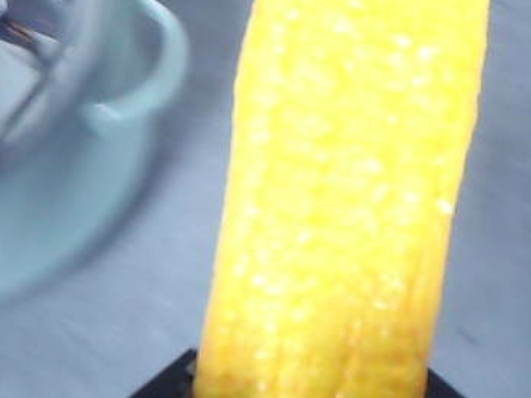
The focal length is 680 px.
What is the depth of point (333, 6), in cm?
9.8
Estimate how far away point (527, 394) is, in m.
0.407
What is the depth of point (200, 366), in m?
0.101
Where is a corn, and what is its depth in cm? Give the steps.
Position in the image: (338, 238)
Opposite edges: (218, 247), (442, 278)
Apparent size = √((442 - 218)² + (278 - 247)²) = 226 px
Real size ≈ 3.3 cm
Depth = focal length × real size / apparent size = 680 × 3.3 / 226 = 9.9 cm
